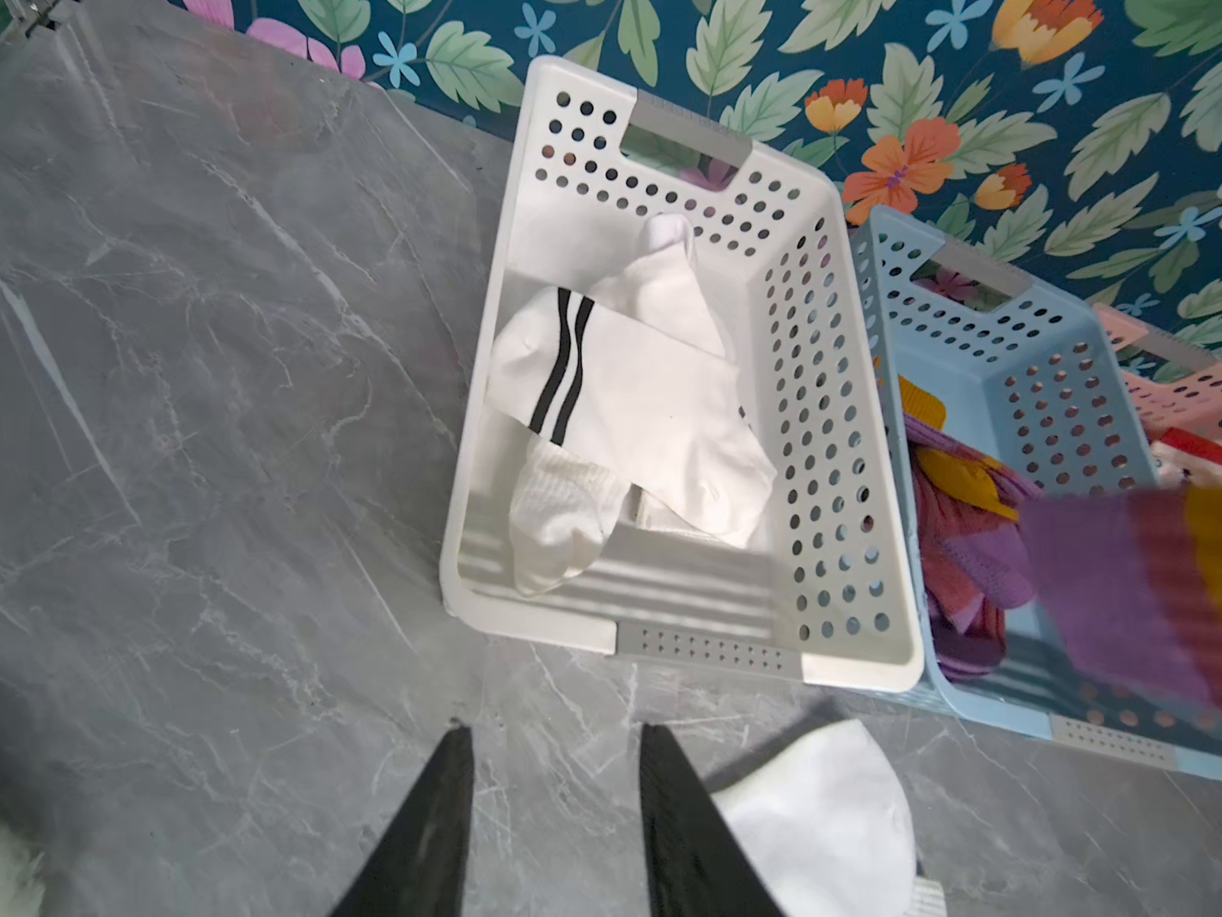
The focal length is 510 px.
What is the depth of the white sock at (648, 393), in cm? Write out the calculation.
Actual size ≈ 7.6 cm
Edge pixels: (605, 467), (680, 341)
Apparent size = √((680 - 605)² + (467 - 341)²) = 147 px
Distance = focal length × actual size / apparent size = 510 × 7.6 / 147 = 26.4 cm
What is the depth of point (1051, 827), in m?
0.308
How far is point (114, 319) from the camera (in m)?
0.249
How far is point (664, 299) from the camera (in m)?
0.275
